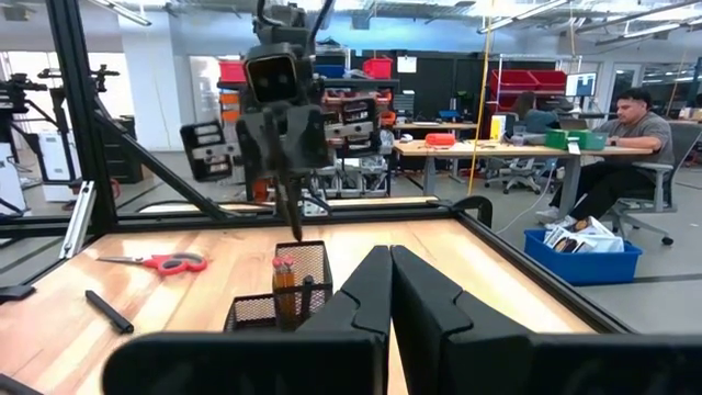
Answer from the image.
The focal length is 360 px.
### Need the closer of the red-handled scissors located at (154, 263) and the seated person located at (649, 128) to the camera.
the red-handled scissors

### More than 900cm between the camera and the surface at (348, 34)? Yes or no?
no

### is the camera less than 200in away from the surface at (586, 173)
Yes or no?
yes

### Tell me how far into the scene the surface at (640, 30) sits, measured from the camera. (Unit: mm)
4703mm

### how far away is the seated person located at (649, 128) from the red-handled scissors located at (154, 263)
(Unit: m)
3.074m

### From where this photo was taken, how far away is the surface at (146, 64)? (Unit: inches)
179.8in

